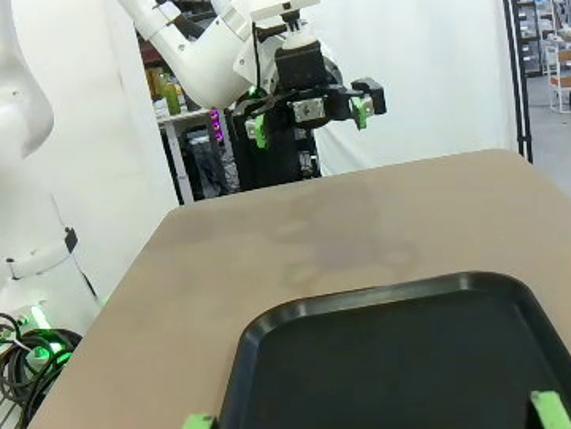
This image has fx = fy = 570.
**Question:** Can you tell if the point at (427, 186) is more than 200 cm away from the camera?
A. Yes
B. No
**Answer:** B

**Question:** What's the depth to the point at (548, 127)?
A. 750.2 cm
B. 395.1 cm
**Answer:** B

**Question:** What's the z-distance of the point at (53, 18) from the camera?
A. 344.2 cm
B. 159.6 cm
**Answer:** B

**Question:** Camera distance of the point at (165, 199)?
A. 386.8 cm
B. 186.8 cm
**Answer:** B

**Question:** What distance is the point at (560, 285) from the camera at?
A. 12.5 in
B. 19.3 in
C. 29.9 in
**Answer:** B

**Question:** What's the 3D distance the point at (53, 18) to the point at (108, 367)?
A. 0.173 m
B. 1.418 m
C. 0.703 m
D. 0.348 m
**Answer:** B

